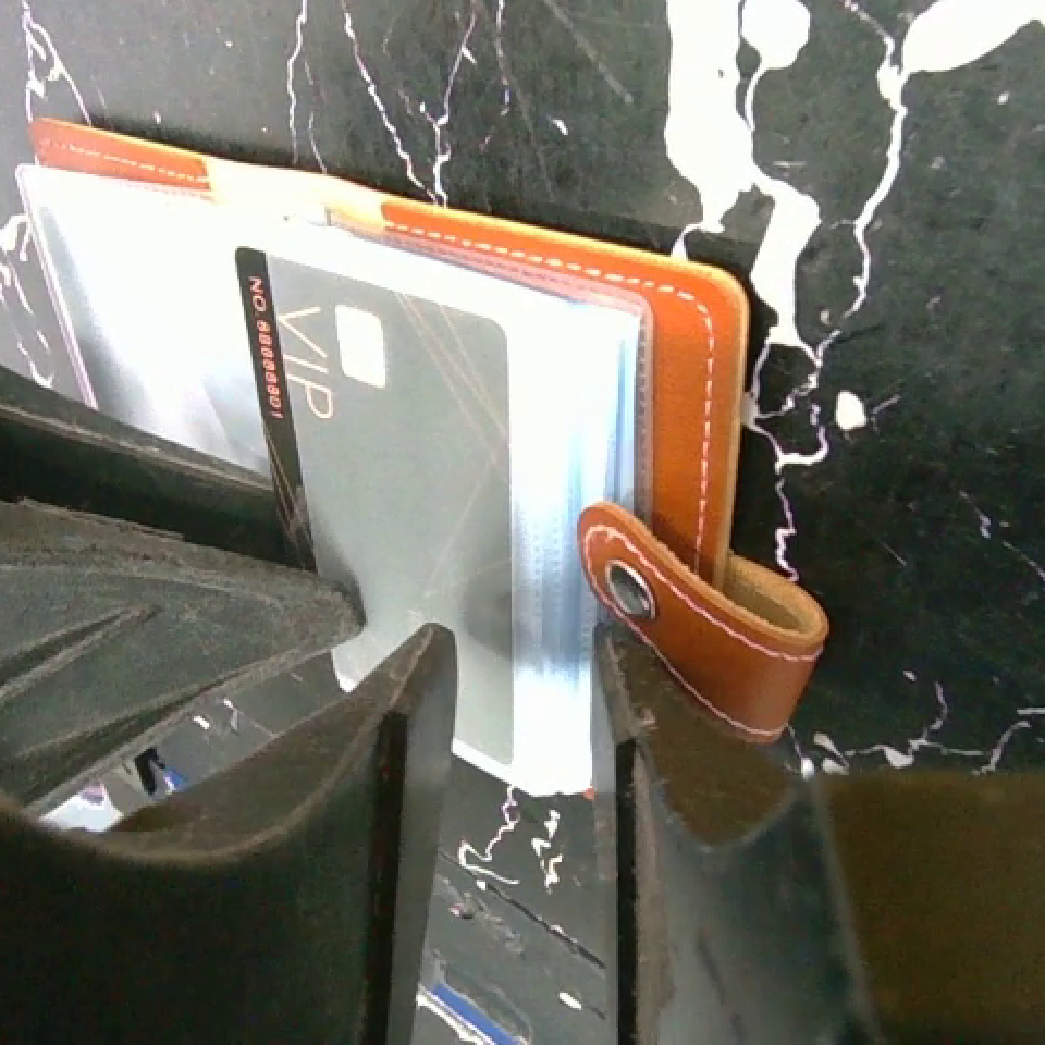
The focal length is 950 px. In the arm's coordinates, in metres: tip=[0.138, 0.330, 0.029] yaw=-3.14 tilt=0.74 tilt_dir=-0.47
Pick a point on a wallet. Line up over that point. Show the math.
Wallet: at (728, 619)
Going straight down, the gripper lands at: (521, 639)
Error right in the image ≈ 0.035 m
Error up in the image ≈ 0.020 m
Image right, in the arm's axes = (cos(yaw), sin(yaw)) = (cos(-3.14), sin(-3.14)) = (-1.000, -0.002)
Image up, in the arm's axes = (-sin(yaw), cos(yaw)) = (0.002, -1.000)
Move = error right × image right + error up × image up = 0.035 × (-1.000, -0.002) + 0.020 × (0.002, -1.000) = (-0.035, -0.020) m
Target = tip + move = (0.138, 0.330) + (-0.035, -0.020) = (0.103, 0.310) m
Distance to move = √((-0.035)² + (-0.020)²) = 0.040 m
Already lined up (within 0.02 m)? 0.040 ≥ 0.02, so no
